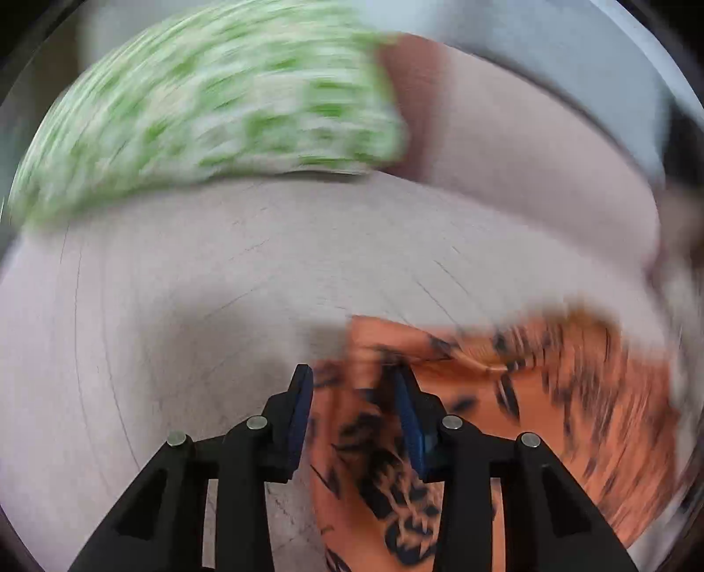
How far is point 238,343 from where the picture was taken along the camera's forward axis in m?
0.162

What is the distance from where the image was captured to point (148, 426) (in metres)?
0.116

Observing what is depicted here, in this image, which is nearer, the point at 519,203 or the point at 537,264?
the point at 537,264

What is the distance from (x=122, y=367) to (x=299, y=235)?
0.179 metres

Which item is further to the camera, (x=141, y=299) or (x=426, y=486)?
(x=141, y=299)

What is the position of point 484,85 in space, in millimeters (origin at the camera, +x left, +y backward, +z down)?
(-193, -271, -316)

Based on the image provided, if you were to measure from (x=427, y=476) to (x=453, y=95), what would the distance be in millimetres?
417

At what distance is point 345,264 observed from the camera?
22.1 centimetres

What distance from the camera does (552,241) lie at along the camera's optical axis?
34.9 cm

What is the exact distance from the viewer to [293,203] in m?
0.250

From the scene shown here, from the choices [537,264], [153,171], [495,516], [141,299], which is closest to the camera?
[495,516]

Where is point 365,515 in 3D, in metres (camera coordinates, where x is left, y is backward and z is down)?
(-0.006, -0.096, 0.097)

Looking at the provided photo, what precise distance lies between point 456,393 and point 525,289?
19.0 centimetres

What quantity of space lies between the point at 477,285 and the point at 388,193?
0.149 m

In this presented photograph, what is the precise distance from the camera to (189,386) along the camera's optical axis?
0.139 meters

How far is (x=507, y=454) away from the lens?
67 mm

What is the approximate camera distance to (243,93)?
0.173 metres

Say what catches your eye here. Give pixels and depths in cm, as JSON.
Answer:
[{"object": "green-and-white patterned cushion", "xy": [211, 115], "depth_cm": 17.6}, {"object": "orange black-flowered garment", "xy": [550, 396], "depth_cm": 14.5}]
